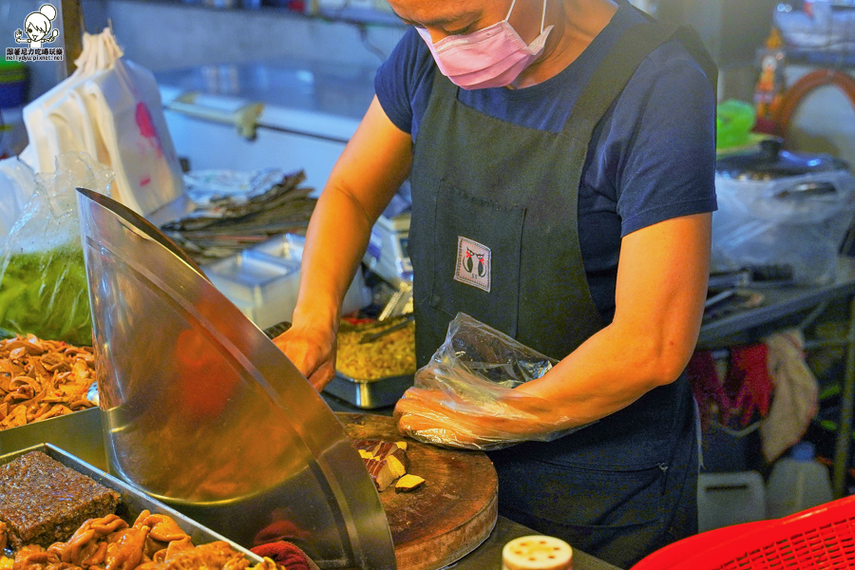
Input: Not the pixel distance, the real one: how far is the stainless steel tray @ (369, 389) from the round metal lid @ (774, 163)? Answer in a sentence.
Output: In the real scene, the stainless steel tray @ (369, 389) and the round metal lid @ (774, 163) are separated by 0.97 meters, point to point.
Input: Not the pixel distance, the real one: how far is the metal tray with food @ (374, 362) from the short sleeve @ (667, 141)? Answer in a sentence.
Output: In the real scene, the metal tray with food @ (374, 362) and the short sleeve @ (667, 141) are separated by 0.66 meters, point to point.
Input: Not the pixel distance, the real one: how far is the point at (446, 402) from the red cloth @ (734, 385)? Answer in a sentence.
Output: In the real scene, the point at (446, 402) and the red cloth @ (734, 385) are separated by 0.89 meters, point to point.
Input: Not the pixel distance, the real one: how far is the point at (370, 192) from the point at (726, 23)? Answer in a sentence.
Output: In the real scene, the point at (370, 192) and the point at (726, 23) are separated by 1.33 meters, point to point.
Input: Depth to the round metal lid @ (774, 163), please. Answer in a sentence.
Output: From the viewpoint of this photo, the round metal lid @ (774, 163) is 2.36 meters away.
Input: distance from camera to the red cloth @ (734, 385)? Answer in a sentence.
Output: From where the picture was taken, the red cloth @ (734, 385) is about 2.28 meters away.
Input: camera to the metal tray with food @ (374, 362) distance pls
Answer in a sentence.
Output: The photo places the metal tray with food @ (374, 362) at a depth of 1.96 meters.
Input: the stainless steel tray @ (369, 389) vs the short sleeve @ (667, 141), which is further away
Answer in a sentence.
Output: Seen from the camera, of the stainless steel tray @ (369, 389) and the short sleeve @ (667, 141) the further one is the stainless steel tray.
